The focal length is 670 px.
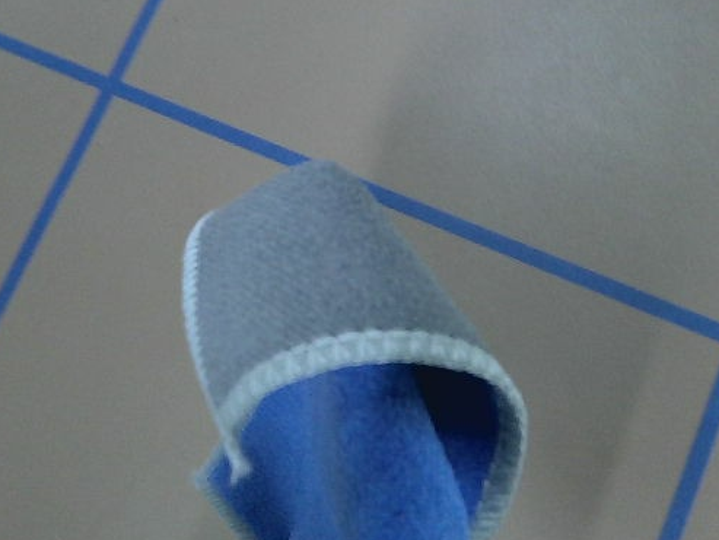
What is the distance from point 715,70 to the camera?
1.291 feet

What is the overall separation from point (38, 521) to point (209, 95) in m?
0.277

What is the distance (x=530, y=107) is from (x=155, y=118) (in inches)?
9.21

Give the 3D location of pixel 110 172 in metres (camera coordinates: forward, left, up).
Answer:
(0.423, 0.159, 0.062)

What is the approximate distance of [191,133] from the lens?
16.60 inches

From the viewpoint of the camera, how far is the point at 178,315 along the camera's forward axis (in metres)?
0.406

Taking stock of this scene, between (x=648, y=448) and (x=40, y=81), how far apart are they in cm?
43.4

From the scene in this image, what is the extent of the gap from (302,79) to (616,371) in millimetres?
252

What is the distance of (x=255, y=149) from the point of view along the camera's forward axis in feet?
1.364

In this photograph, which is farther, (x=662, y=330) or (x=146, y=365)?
(x=146, y=365)

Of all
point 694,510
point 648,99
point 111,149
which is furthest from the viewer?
point 111,149

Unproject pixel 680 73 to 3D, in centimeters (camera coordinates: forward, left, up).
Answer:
(39.5, -18.7, 11.5)

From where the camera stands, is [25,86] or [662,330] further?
[25,86]

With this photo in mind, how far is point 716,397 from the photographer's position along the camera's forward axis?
0.369 m

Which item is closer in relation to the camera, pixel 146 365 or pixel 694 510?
pixel 694 510

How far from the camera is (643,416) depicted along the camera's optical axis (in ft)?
1.218

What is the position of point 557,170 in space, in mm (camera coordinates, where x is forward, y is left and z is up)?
(395, -115, 58)

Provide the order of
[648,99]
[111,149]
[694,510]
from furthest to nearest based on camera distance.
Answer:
[111,149], [648,99], [694,510]

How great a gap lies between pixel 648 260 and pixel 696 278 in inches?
1.05

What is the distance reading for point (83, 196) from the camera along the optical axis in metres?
0.423

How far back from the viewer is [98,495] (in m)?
0.396

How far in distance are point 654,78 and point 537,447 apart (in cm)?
22.3

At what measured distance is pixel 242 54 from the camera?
0.426 metres
